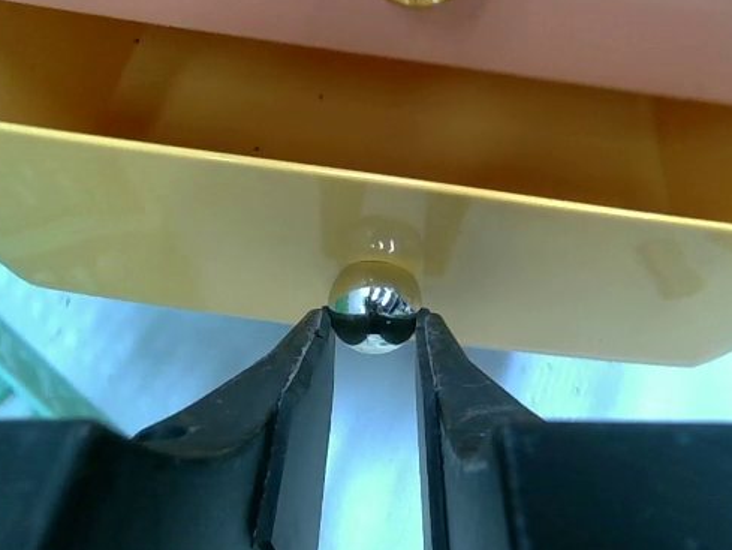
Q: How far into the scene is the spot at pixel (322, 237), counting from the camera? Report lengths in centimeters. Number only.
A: 14.5
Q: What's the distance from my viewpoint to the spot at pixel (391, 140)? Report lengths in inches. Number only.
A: 8.8
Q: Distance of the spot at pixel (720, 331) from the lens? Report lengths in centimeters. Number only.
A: 15.8
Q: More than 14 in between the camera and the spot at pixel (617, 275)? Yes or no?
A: no
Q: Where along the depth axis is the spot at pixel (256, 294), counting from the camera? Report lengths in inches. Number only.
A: 6.9
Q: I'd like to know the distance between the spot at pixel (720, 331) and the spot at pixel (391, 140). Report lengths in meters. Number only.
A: 0.130
